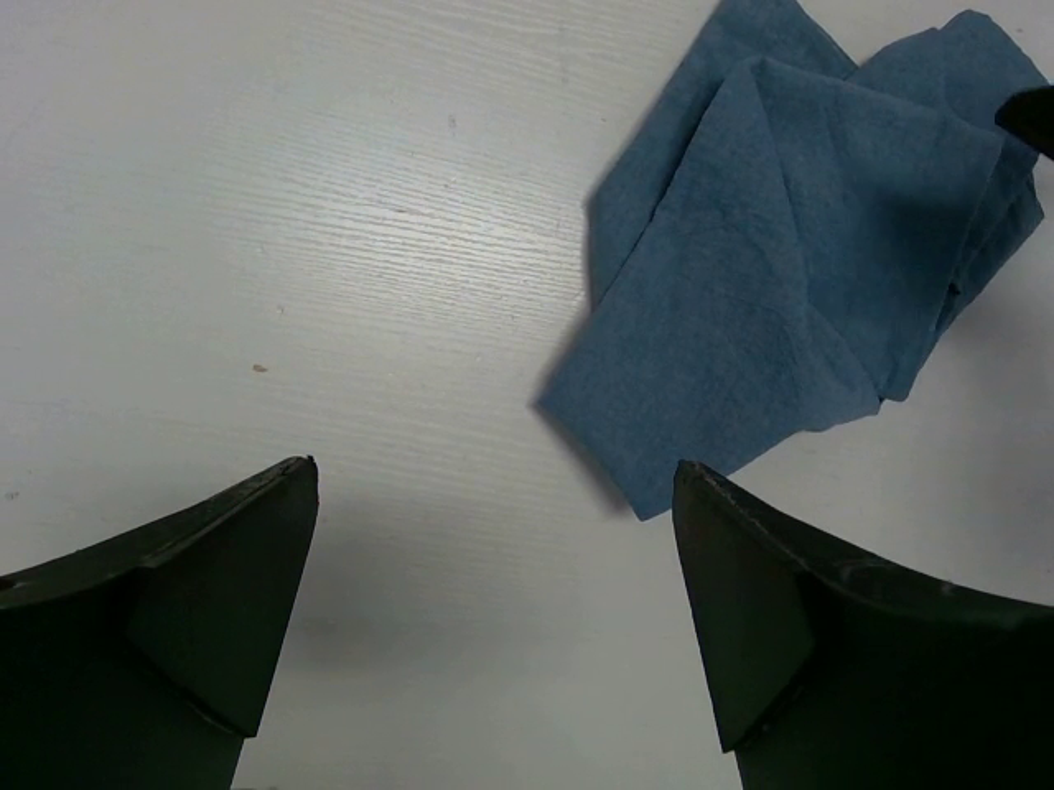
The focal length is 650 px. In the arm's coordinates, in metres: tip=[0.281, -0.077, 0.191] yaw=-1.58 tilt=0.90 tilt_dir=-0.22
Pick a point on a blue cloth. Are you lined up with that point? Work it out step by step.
Blue cloth: pixel (807, 209)
Spot straight below the gripper: (413, 429)
Error right in the picture ≈ 0.206 m
Error up in the picture ≈ 0.117 m
Picture right, in the arm's axes = (cos(yaw), sin(yaw)) = (cos(-1.58), sin(-1.58)) = (-0.009, -1.000)
Picture up, in the arm's axes = (-sin(yaw), cos(yaw)) = (1.000, -0.009)
Move = error right · picture right + error up · picture up = 0.206 · (-0.009, -1.000) + 0.117 · (1.000, -0.009) = (0.115, -0.207) m
New position = tip + move = (0.281, -0.077) + (0.115, -0.207) = (0.396, -0.284) m
Distance to move = √(0.115² + (-0.207)²) = 0.237 m
Lined up (within 0.02 m)? 0.237 ≥ 0.02, so no
